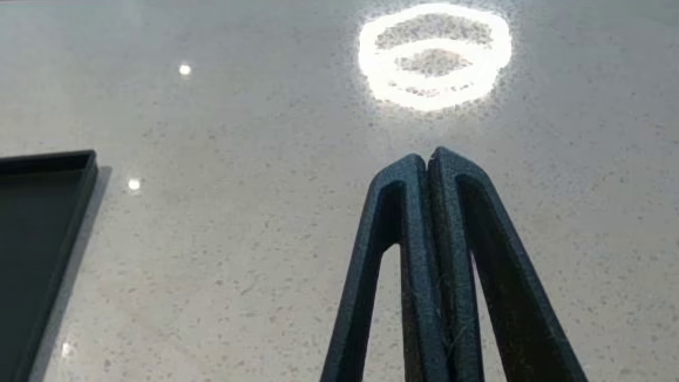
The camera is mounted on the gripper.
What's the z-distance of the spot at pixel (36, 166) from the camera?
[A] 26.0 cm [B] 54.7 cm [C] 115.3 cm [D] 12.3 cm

B

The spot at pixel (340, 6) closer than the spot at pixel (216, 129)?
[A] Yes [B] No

B

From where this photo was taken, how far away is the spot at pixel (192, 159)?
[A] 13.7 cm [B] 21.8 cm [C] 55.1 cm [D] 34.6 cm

C

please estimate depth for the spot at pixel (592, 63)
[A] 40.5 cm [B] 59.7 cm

B

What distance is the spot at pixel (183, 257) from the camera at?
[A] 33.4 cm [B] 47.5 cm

B

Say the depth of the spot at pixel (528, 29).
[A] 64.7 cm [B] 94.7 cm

A

